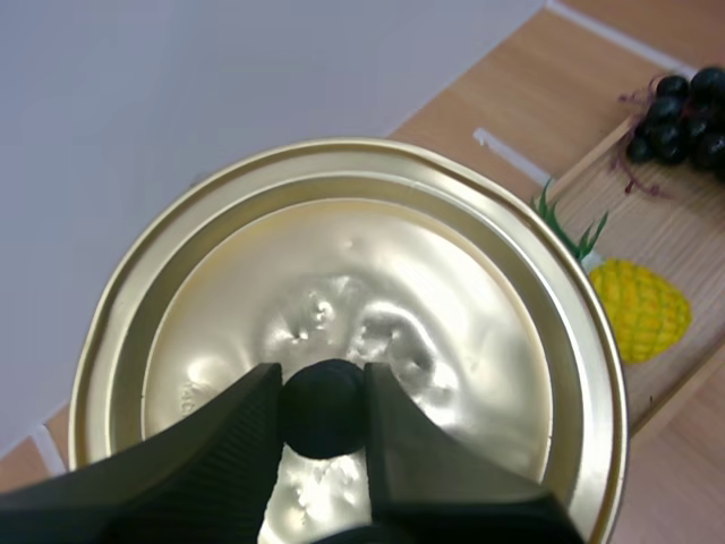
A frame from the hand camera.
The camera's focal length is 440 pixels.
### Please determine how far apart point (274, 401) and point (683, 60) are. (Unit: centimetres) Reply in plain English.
In the real scene, point (274, 401) and point (683, 60) are separated by 46.3 centimeters, point to point.

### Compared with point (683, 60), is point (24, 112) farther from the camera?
no

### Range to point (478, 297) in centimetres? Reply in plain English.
Point (478, 297) has a depth from the camera of 14.6 centimeters.

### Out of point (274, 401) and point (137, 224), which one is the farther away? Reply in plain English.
Of point (274, 401) and point (137, 224), the more remote from the camera is point (137, 224).

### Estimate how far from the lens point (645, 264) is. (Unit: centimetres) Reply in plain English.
The camera sees point (645, 264) at a depth of 31.8 centimeters.

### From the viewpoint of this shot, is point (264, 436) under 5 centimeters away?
no

